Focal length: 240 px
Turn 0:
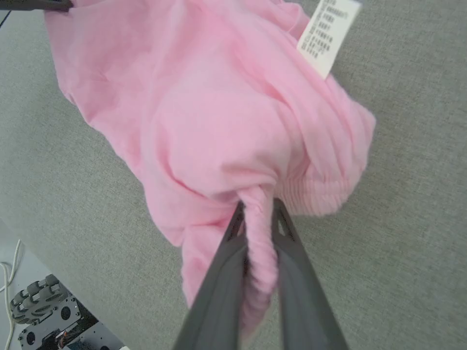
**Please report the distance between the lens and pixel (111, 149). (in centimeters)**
About 23.5 centimetres from the camera.

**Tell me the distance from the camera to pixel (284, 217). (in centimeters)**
About 8.8 centimetres from the camera.

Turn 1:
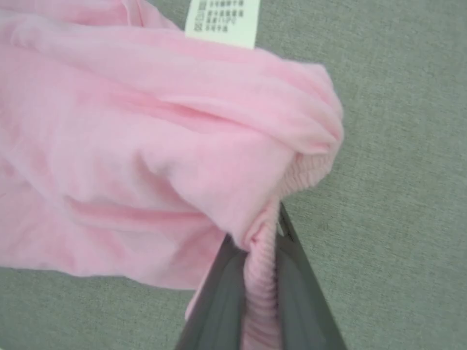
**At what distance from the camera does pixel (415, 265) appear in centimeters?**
I'd estimate 14.5 centimetres.

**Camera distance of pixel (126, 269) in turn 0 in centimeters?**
Estimated at 21.6 centimetres.

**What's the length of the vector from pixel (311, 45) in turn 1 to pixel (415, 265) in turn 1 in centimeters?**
About 16.5 centimetres apart.

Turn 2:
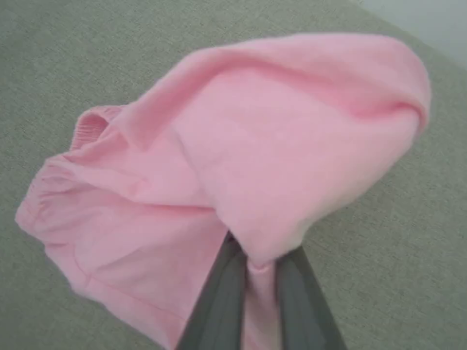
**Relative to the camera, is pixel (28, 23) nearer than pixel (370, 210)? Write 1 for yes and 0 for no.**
0

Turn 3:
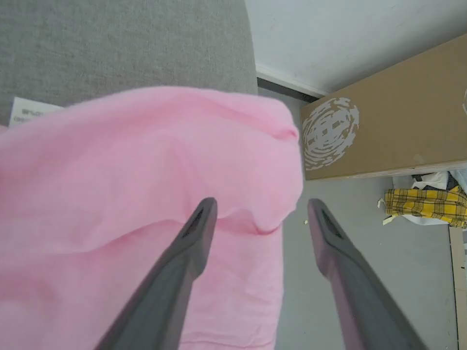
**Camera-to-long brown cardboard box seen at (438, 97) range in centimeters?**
46.0 centimetres or so.

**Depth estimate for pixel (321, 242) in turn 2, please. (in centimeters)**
The depth is 17.9 centimetres.

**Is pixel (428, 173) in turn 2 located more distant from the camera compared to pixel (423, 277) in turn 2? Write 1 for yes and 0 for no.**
1

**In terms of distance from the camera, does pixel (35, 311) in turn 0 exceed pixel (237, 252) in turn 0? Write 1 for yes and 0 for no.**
1

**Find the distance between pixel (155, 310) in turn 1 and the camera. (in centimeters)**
Looks like 15.9 centimetres.

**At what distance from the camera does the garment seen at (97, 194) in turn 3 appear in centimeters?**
Roughly 16.4 centimetres from the viewpoint.

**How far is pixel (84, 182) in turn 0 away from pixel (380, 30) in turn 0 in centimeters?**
Around 29.4 centimetres.

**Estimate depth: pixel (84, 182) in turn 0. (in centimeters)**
Around 24.7 centimetres.

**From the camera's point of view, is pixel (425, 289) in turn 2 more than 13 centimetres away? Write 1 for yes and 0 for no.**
1

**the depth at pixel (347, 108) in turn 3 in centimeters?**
The camera is 66.1 centimetres from pixel (347, 108) in turn 3.

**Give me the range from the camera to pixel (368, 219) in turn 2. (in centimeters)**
Its depth is about 18.3 centimetres.

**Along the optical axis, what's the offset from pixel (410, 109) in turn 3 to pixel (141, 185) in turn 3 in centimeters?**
Roughly -33.2 centimetres.

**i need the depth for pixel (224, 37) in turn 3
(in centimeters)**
Its depth is about 26.9 centimetres.

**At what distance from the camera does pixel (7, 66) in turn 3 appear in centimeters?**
Roughly 14.9 centimetres.

